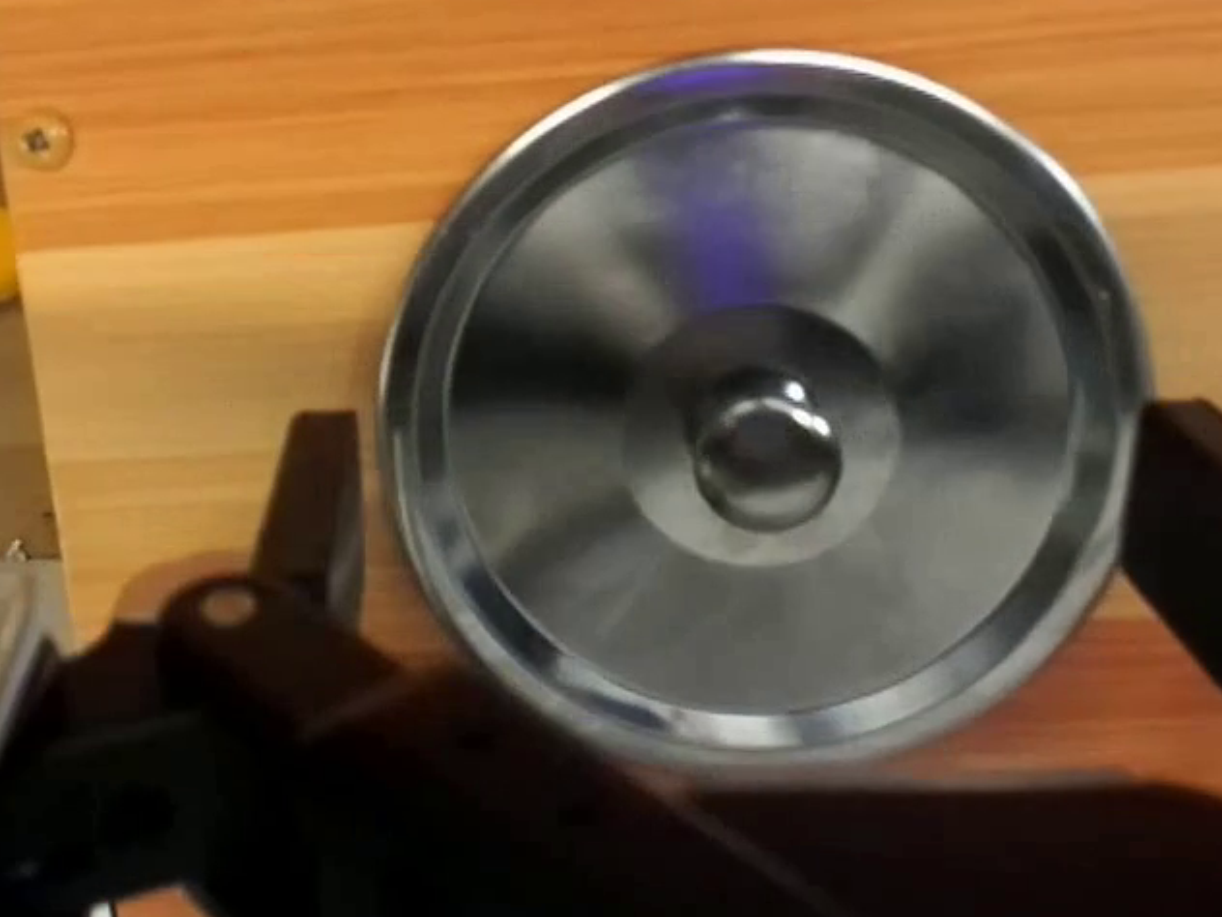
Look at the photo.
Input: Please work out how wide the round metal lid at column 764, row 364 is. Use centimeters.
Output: 9.9
